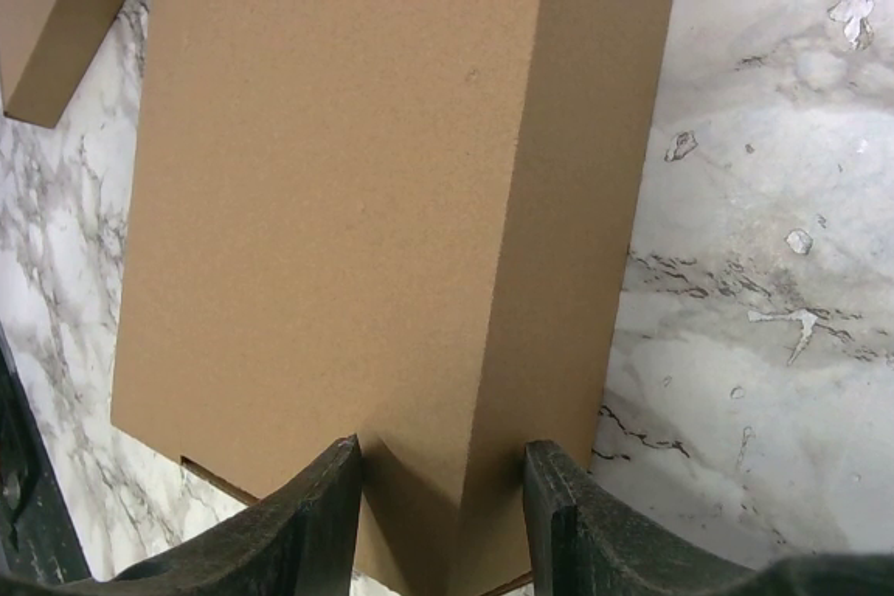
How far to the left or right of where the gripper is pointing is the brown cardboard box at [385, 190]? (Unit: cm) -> 1.3 centimetres to the left
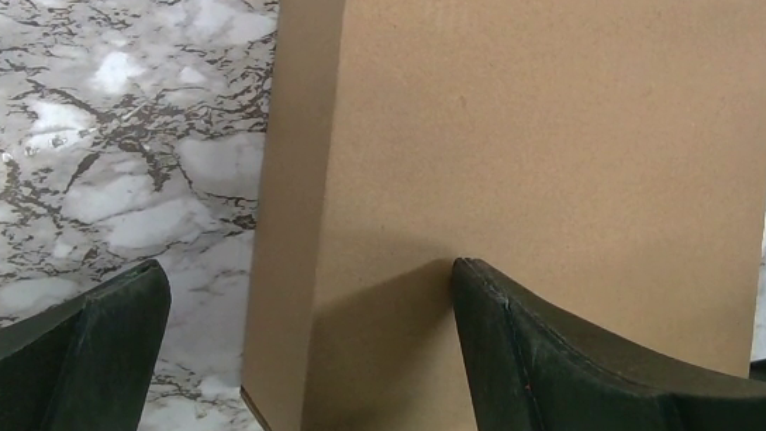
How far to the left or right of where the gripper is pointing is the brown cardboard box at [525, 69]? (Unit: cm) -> 6.2 centimetres to the right
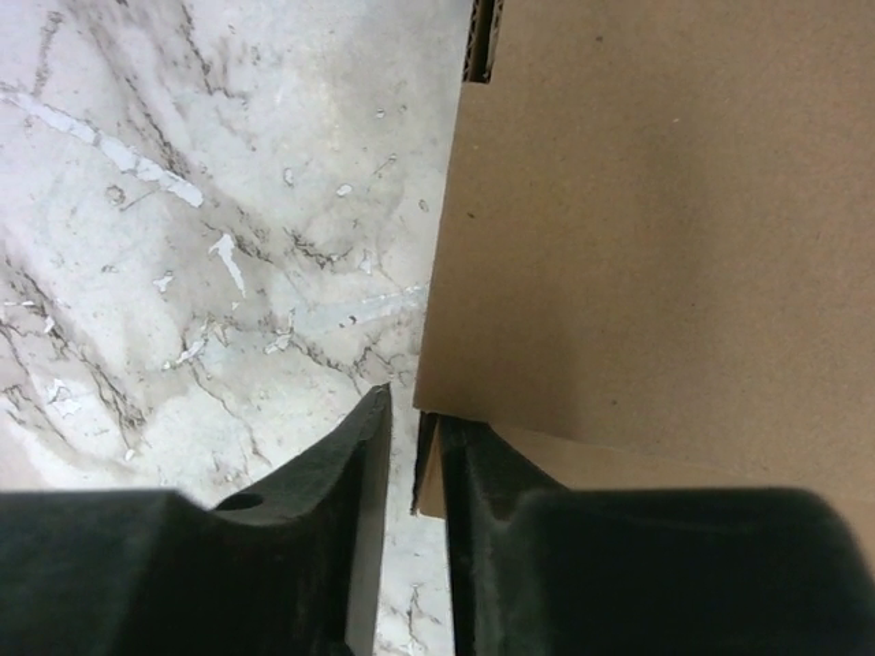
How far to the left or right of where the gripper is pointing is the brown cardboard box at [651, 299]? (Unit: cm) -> 4.3 centimetres to the right
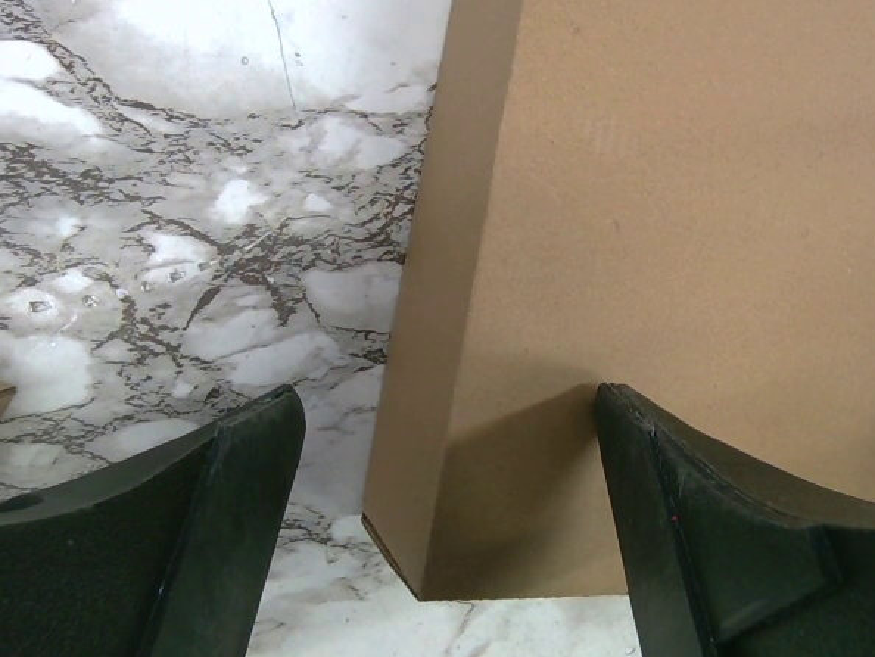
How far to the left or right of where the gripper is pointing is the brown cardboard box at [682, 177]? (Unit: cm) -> 6.4 centimetres to the right
